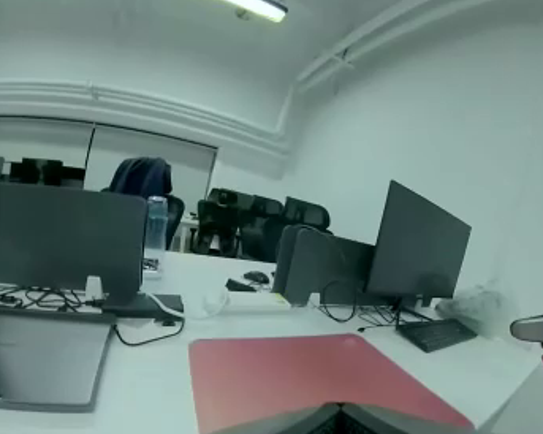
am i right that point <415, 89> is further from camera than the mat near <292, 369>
Yes
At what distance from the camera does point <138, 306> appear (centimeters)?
50.0 centimeters
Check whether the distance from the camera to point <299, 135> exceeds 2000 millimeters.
Yes
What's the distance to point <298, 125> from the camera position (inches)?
145.3 inches
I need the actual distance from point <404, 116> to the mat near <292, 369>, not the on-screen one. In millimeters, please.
2134 millimeters
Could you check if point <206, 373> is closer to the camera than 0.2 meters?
No
